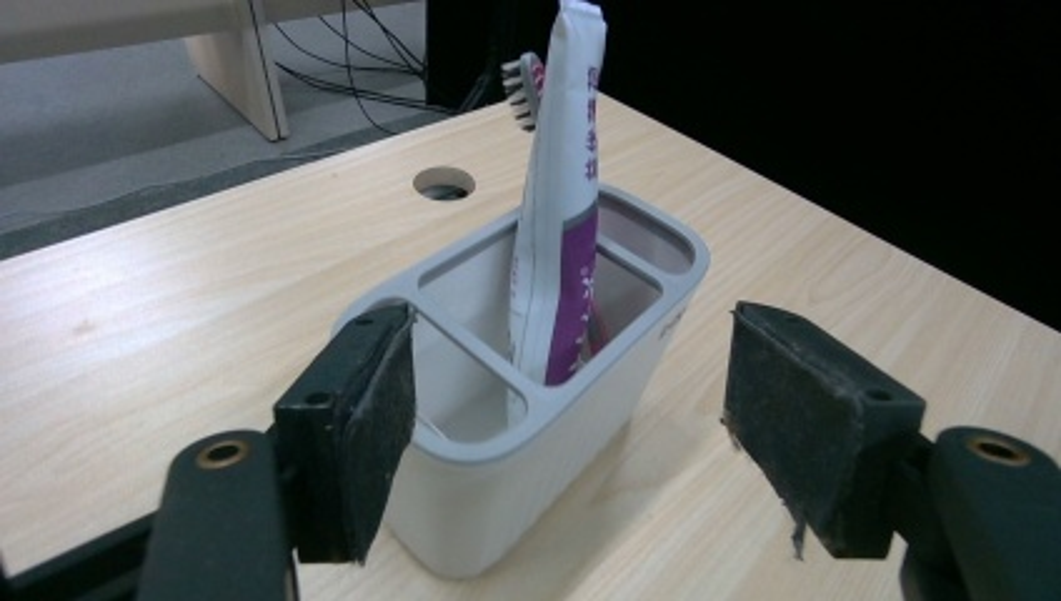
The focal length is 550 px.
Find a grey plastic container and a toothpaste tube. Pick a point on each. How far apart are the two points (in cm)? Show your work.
Grey plastic container: at (489, 469), depth: about 15.1 cm
Toothpaste tube: at (554, 254), depth: about 20.9 cm
Gap across the image: about 6.8 cm
Depth gap = 20.9 - 15.1 = 5.8 cm
Total distance = sqrt(gap across the image^2 + depth gap^2) = sqrt(6.8^2 + 5.8^2) = 8.9 cm
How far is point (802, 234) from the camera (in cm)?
44.4
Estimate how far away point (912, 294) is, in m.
0.406
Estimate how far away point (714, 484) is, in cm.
27.6
